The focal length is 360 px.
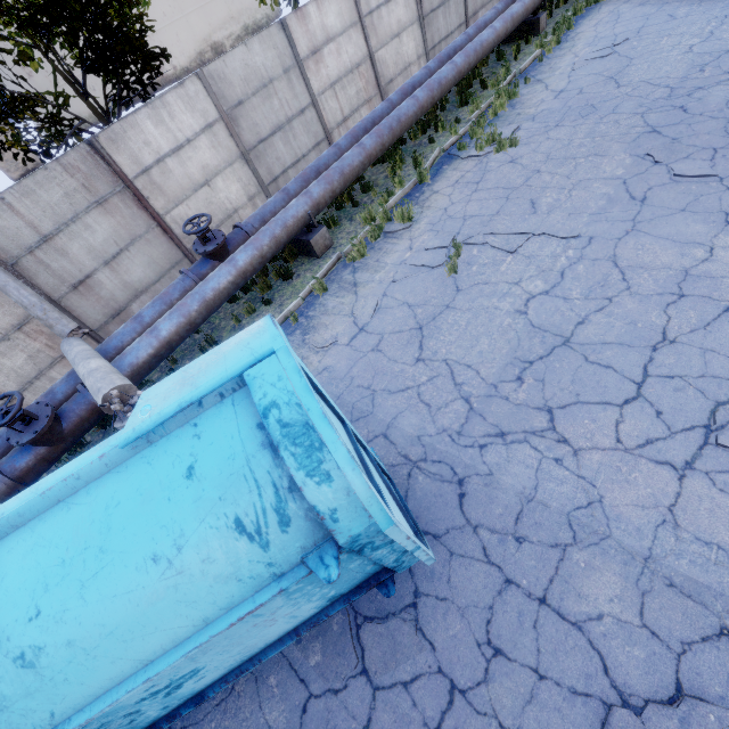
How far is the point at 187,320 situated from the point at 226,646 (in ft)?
18.1

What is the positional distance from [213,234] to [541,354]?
6.80m

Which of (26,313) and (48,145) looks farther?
(48,145)

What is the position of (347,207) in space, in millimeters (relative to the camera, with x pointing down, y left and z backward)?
(-4226, 446, -9836)

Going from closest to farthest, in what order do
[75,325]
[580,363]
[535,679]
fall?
[535,679] → [580,363] → [75,325]

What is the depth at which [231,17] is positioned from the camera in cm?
6125

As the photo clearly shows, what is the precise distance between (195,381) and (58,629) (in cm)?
168

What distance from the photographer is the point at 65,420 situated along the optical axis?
5.95 meters

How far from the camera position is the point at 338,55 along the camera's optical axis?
10781 millimetres

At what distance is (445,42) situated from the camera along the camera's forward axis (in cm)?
1384

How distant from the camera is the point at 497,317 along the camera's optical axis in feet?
18.7

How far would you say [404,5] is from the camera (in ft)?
39.3

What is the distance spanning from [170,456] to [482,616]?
10.5ft

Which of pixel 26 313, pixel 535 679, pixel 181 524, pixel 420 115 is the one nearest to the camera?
pixel 181 524

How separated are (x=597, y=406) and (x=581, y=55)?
39.4 feet

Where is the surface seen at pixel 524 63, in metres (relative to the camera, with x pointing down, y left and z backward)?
(-9.45, -5.02, -11.44)

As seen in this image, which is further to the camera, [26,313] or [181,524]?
[26,313]

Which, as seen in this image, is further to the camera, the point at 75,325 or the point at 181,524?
the point at 75,325

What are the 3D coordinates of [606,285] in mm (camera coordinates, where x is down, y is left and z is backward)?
(-1161, -3549, -5344)

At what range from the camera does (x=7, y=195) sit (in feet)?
22.1

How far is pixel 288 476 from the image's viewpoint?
7.57ft

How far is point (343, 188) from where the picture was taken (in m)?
8.64

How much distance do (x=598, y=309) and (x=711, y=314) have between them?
1189 mm
